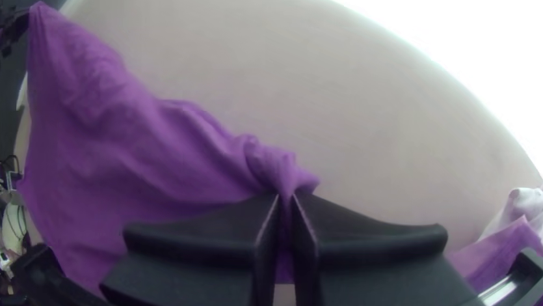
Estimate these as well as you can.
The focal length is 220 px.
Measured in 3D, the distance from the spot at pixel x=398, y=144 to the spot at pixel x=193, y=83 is 8 in.
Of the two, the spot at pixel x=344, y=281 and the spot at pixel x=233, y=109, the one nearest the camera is the spot at pixel x=344, y=281.
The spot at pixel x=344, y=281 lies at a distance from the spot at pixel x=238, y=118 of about 7 in.
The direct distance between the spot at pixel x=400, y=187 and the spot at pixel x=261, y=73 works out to 6 in.
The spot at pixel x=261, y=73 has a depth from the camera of 7 in.
